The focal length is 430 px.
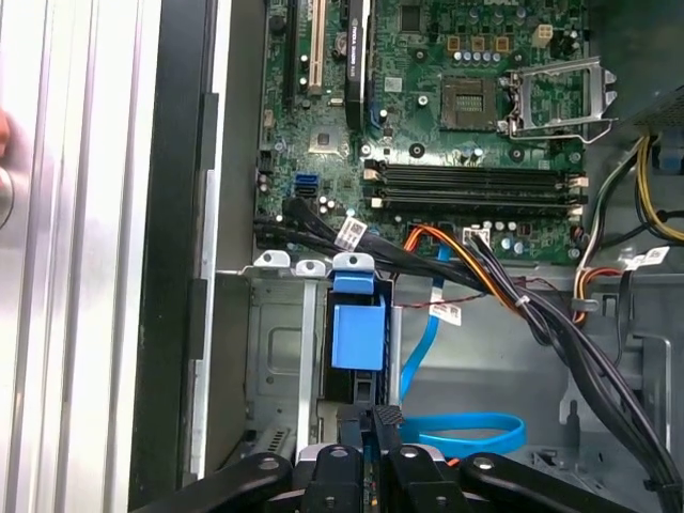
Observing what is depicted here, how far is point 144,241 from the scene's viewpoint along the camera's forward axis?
0.165 m

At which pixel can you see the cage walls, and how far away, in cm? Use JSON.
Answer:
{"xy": [308, 353], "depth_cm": 17.9}

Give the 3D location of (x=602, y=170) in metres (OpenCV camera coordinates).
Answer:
(0.202, -0.070, 0.323)

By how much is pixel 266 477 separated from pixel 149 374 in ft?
0.266

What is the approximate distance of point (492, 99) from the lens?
0.319 m

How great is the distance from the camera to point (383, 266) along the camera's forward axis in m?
0.259

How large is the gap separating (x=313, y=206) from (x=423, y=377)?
0.156m

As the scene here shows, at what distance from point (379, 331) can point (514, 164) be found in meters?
0.209

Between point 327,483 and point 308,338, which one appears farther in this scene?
point 308,338

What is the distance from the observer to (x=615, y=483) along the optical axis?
0.269 meters

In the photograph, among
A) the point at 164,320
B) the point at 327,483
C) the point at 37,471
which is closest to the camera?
the point at 327,483

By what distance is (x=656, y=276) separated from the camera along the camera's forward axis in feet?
0.745

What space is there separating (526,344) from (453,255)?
0.110 m

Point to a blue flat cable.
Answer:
[470, 433]

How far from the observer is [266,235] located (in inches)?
12.03

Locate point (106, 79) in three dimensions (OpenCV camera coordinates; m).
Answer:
(-0.197, -0.154, 0.355)

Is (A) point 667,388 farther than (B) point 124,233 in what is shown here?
No

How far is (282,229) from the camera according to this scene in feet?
0.893

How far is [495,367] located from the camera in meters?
0.328
